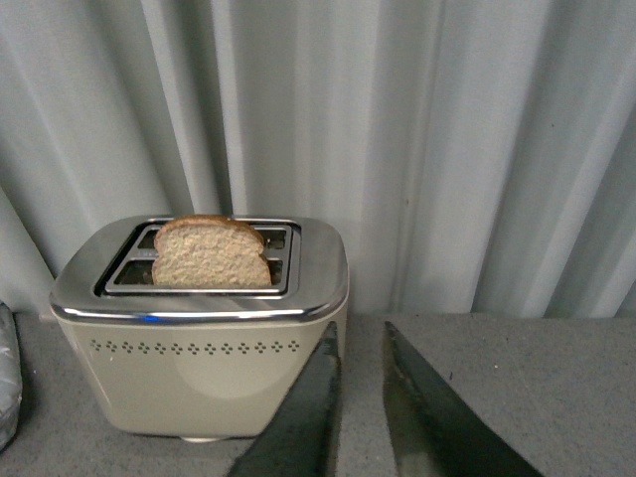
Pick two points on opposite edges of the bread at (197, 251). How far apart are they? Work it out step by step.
Physical size ≈ 9.2 cm
Endpoints: (156, 250), (264, 253)
Size in the image = √((264 - 156)² + (253 - 250)²) = 108 px
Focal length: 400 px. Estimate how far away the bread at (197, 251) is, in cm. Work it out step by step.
Depth = focal length × physical size / size in the image = 400 × 9.2 / 108 = 34.1 cm
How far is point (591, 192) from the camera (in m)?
0.462
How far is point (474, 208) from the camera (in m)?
0.476
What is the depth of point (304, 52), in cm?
43.5
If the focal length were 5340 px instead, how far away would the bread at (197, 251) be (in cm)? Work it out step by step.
Depth = focal length × physical size / size in the image = 5340 × 9.2 / 108 = 454.9 cm
